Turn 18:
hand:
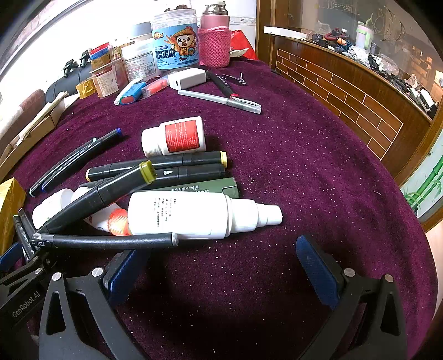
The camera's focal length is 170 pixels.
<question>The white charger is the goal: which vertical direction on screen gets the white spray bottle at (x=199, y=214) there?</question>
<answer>up</answer>
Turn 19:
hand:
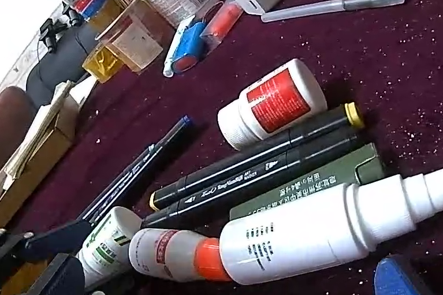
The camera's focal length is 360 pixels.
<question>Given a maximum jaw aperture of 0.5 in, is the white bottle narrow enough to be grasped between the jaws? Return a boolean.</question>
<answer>False</answer>
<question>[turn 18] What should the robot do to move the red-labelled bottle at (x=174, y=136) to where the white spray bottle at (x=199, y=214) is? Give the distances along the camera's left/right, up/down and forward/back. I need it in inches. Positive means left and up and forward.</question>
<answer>(-1.1, -2.3, -1.6)</answer>
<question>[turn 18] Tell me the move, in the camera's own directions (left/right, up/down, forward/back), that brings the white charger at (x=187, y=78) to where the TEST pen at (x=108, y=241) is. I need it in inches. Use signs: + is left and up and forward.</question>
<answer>(0.2, -8.6, -6.5)</answer>
